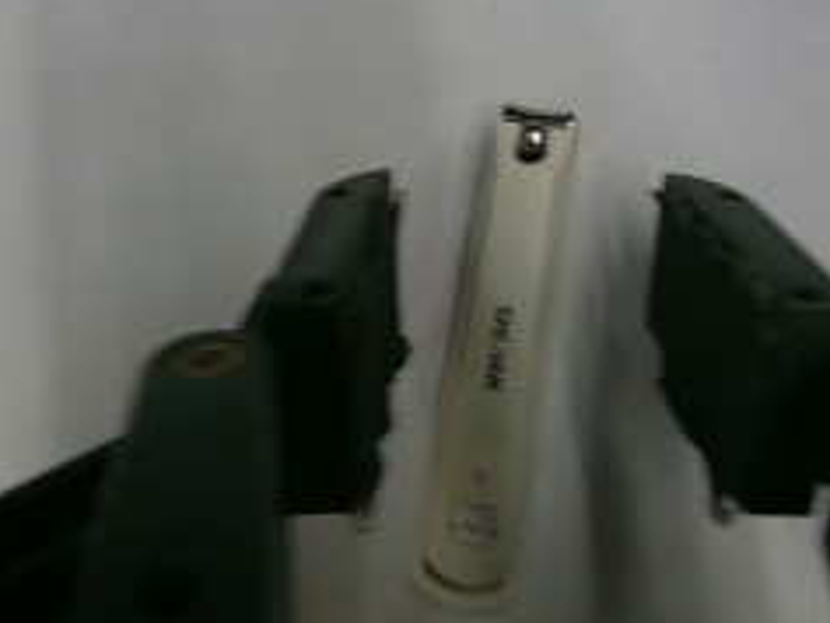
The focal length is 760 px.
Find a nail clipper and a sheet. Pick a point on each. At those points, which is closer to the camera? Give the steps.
Nail clipper: pixel (495, 362), depth ≈ 10.7 cm
Sheet: pixel (68, 1), depth ≈ 13.4 cm
Compare the depths: 10.7 < 13.4
Answer: nail clipper
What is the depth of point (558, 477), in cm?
11.4
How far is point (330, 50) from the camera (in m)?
0.13
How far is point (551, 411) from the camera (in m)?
0.12
